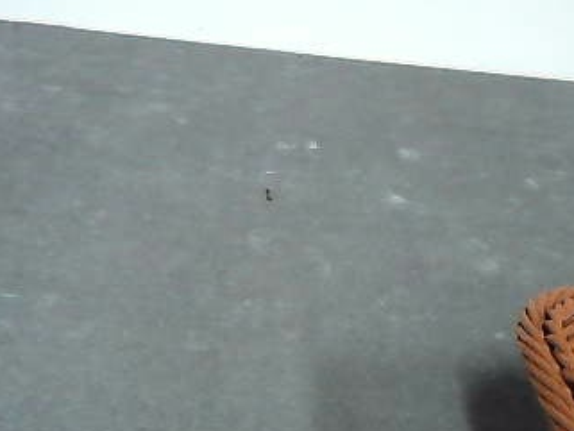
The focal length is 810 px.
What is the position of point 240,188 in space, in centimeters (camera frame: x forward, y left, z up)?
(49.2, 2.8, 1.6)

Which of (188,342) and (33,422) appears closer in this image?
(33,422)

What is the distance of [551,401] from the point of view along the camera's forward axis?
0.241 metres

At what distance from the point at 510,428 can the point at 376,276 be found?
0.119m

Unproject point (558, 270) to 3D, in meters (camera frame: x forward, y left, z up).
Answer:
(0.446, -0.148, -0.031)

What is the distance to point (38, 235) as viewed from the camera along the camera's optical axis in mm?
416

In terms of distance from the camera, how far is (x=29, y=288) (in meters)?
0.373

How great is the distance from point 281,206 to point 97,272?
0.129m

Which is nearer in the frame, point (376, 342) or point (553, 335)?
point (553, 335)

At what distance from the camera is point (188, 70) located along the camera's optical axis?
2.224 feet

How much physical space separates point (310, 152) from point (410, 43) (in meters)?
0.244

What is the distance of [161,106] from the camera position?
1.961ft

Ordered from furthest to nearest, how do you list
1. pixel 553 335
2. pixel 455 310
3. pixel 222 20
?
1. pixel 222 20
2. pixel 455 310
3. pixel 553 335

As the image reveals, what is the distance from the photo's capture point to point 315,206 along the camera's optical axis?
1.587 ft

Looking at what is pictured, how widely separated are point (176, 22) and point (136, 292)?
0.408 m

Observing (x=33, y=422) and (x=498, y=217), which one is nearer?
(x=33, y=422)

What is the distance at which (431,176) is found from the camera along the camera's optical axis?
54.2cm

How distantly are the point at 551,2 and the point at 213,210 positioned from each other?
42.4cm

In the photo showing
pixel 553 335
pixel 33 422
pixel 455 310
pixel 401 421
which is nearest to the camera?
pixel 553 335

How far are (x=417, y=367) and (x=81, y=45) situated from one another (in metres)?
0.465

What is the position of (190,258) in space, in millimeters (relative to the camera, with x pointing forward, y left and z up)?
(414, 49, -22)

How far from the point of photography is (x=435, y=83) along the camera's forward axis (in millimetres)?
722

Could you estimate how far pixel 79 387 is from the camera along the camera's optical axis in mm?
316
